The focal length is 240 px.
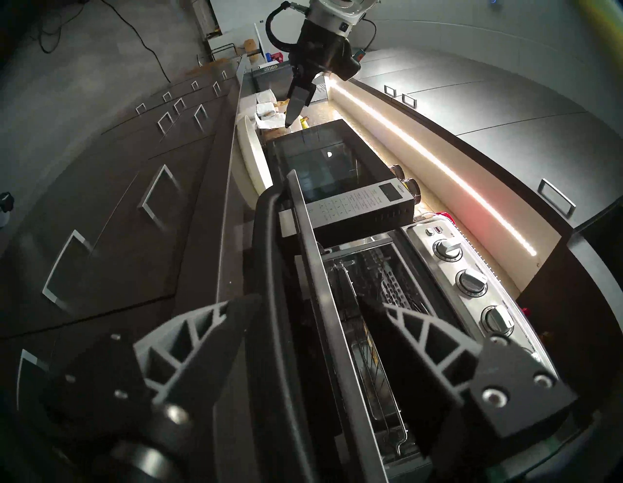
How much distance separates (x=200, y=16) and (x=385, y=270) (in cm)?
556.0

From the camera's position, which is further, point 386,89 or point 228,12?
point 228,12

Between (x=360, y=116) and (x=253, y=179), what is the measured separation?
1475 millimetres

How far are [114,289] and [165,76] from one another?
2699mm

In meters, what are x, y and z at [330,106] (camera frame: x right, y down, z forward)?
(0.203, -1.187, 2.096)

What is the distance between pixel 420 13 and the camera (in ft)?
7.701

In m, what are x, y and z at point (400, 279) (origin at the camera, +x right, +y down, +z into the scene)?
(0.165, 0.078, 0.417)

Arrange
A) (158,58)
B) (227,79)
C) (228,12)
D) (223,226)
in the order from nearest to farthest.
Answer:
1. (223,226)
2. (227,79)
3. (158,58)
4. (228,12)

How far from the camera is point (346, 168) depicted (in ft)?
2.017

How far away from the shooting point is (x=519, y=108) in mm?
763

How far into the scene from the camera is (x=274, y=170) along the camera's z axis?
26.86 inches

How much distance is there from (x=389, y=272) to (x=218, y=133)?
422mm

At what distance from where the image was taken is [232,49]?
386.1cm

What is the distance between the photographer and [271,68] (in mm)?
1440

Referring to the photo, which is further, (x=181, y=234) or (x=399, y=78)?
(x=399, y=78)

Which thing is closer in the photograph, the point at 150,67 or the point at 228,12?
the point at 150,67

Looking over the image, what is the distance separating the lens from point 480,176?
665mm

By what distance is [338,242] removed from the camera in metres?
0.503

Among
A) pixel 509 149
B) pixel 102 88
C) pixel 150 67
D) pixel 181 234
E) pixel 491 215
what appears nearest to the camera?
pixel 181 234

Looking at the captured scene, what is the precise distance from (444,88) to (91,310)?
4.609ft

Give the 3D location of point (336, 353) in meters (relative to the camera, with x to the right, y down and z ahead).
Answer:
(0.019, 0.082, 0.159)

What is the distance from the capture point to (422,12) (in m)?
2.303

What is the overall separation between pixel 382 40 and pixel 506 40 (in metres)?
2.531
